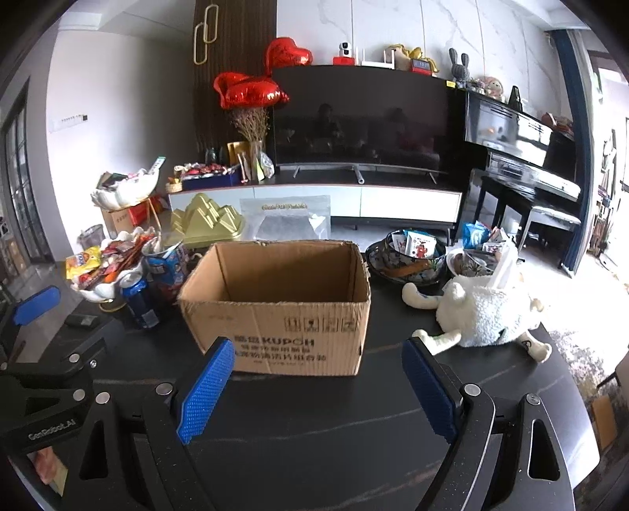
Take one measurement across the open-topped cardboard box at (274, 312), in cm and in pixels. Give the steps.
True span ≈ 20.6 cm
Edges: (274, 241), (274, 374)
Span in pixels = 374 - 241 = 133 px
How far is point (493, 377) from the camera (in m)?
0.307
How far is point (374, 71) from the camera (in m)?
1.129
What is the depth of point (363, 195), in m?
1.367
